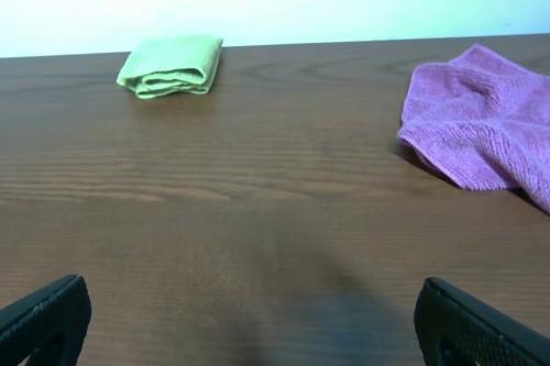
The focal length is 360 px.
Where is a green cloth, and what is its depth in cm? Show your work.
Pixel: (169, 67)
Edges: (121, 70), (217, 63)
Apparent size = √((217 − 121)² + (70 − 63)²) = 96 px
Physical size ≈ 12.6 cm
Depth = focal length × physical size ÷ apparent size = 360 × 12.6 ÷ 96 = 47.2 cm
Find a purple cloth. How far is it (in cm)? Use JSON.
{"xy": [499, 128], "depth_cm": 32.5}
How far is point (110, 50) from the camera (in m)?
0.63
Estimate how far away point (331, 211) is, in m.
0.31
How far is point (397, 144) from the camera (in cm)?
37.4
